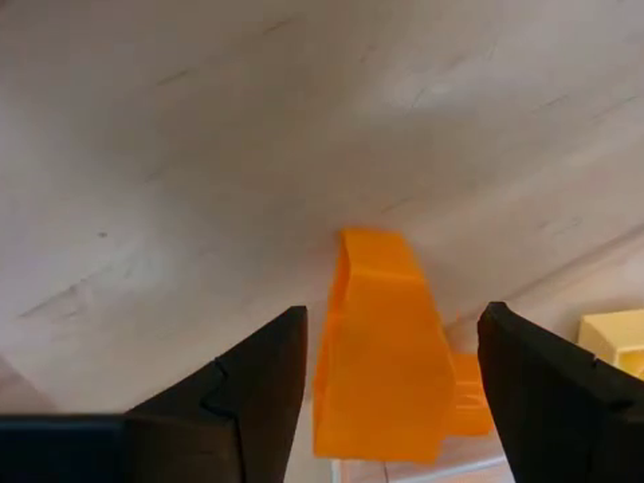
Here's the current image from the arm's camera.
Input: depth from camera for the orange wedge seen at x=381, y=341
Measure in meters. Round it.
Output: 0.10m
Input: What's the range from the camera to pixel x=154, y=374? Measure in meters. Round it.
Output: 0.15m
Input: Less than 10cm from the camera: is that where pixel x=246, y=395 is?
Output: yes
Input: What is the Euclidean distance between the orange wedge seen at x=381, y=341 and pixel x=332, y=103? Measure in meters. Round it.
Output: 0.06m
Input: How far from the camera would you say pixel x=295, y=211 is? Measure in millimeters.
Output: 130mm
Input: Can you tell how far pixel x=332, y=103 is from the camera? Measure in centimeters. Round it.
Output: 12cm
